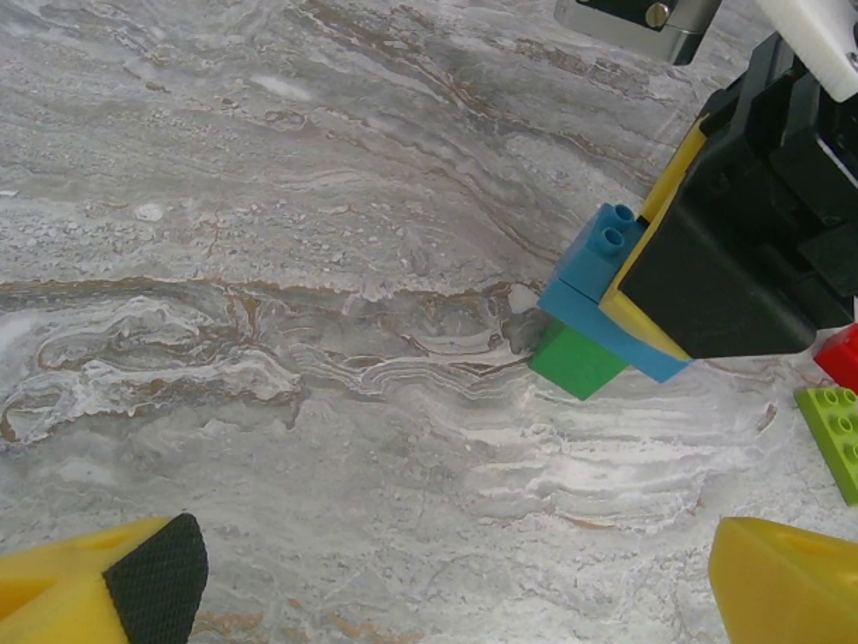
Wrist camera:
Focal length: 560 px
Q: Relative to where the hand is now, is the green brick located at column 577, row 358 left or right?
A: Right, that's it.
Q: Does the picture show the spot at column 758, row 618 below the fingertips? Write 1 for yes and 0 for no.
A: 1.
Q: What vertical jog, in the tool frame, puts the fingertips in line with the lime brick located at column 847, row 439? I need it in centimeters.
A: It's 10.5 centimeters down in the gripper's frame.
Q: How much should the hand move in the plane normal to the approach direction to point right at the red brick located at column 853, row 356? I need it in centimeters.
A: Go 23.5 centimeters right and 7.6 centimeters down.
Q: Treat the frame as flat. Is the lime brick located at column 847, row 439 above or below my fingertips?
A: The lime brick located at column 847, row 439 appears above the fingertips in the frame.
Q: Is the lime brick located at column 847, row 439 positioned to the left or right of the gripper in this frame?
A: It's right for the lime brick located at column 847, row 439.
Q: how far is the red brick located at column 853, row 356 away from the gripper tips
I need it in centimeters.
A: Estimated at 33.0 centimeters.
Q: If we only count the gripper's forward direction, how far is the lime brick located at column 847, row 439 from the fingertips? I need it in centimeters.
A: I'd say 17.8 centimeters.
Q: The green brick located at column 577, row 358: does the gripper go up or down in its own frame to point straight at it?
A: Shift down.
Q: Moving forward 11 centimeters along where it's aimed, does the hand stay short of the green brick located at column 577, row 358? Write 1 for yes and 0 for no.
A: 1
